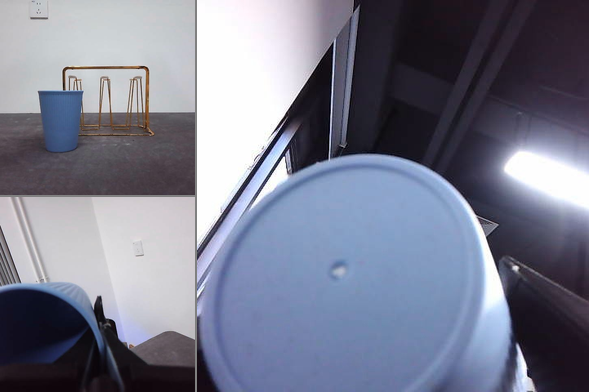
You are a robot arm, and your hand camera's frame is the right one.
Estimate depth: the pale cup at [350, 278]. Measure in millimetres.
About 81 millimetres.

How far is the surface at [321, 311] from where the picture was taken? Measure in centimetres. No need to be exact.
8 centimetres.

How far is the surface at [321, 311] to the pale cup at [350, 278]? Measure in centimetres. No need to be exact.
Around 1 centimetre.

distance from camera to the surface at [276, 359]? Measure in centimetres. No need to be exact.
It's 7 centimetres away.

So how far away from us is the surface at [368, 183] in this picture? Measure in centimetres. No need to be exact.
Roughly 9 centimetres from the viewpoint.

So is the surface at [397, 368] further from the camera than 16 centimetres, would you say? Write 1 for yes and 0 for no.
0

